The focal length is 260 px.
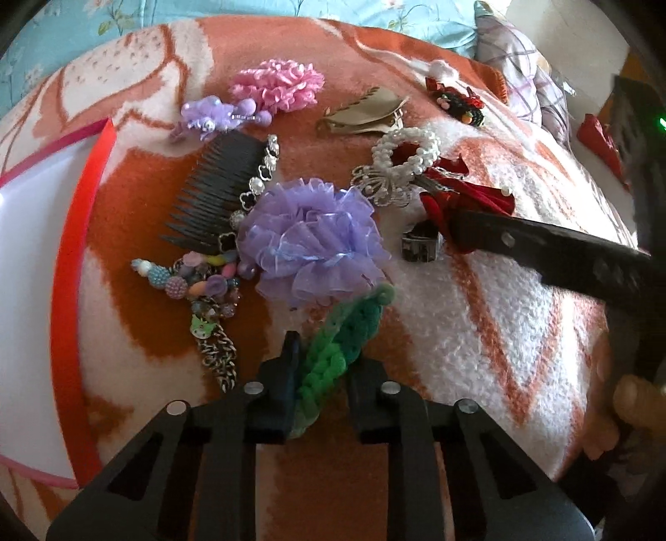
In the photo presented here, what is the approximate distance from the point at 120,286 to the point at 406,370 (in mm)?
169

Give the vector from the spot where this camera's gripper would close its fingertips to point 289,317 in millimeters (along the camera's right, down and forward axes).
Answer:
(-15, -11, 1)

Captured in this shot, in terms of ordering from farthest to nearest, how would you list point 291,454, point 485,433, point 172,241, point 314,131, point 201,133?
point 314,131 → point 201,133 → point 172,241 → point 291,454 → point 485,433

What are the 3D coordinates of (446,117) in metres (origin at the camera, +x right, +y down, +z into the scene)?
(0.152, -0.187, 0.241)

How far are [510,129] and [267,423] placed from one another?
1.672ft

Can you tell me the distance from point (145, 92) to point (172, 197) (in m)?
0.20

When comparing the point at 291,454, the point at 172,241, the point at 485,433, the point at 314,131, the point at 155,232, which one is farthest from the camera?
the point at 314,131

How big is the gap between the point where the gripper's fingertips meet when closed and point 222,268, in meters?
0.07

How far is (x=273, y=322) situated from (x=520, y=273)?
16.7 centimetres

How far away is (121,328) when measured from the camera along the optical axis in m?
0.11

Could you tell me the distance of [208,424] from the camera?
64mm

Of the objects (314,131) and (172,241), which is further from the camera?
(314,131)

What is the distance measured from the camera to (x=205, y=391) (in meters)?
0.11

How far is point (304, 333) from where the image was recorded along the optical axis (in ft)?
0.41

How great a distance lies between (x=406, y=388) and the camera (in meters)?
0.08

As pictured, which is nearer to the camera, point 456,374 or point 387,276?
point 456,374

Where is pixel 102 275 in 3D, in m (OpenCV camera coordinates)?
(-0.140, 0.002, 0.121)

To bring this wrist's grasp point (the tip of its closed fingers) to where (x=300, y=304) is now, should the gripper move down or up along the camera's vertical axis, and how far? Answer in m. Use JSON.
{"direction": "up", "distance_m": 0.022}

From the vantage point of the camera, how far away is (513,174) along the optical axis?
222mm

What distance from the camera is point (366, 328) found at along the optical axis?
94 millimetres

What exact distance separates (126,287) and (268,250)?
0.10m

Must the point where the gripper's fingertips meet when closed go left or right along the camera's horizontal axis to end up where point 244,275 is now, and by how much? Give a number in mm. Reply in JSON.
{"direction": "left", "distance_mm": 42}

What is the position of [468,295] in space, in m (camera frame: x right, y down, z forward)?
(0.086, 0.013, 0.131)

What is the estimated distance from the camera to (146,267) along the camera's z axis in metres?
0.12

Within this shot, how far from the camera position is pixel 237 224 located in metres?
0.13

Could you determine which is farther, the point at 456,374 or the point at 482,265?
the point at 482,265

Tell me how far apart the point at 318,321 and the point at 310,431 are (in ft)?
0.18
